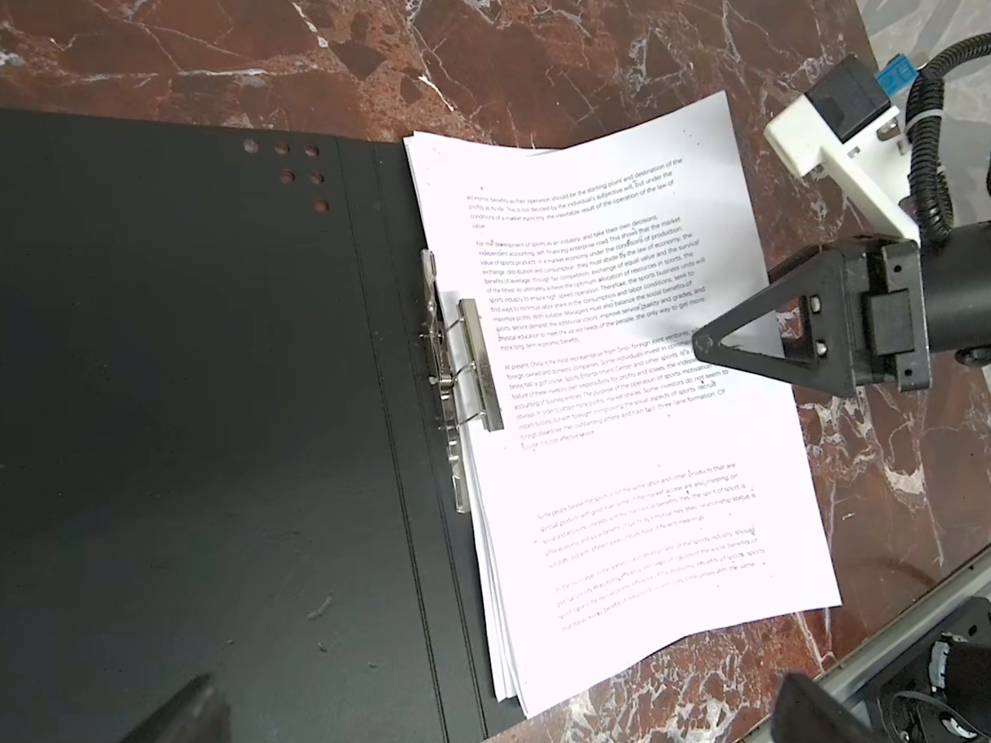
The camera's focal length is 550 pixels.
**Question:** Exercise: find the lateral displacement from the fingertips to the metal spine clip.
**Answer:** 24 mm left.

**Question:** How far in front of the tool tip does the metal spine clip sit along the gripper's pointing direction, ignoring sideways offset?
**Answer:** About 219 mm.

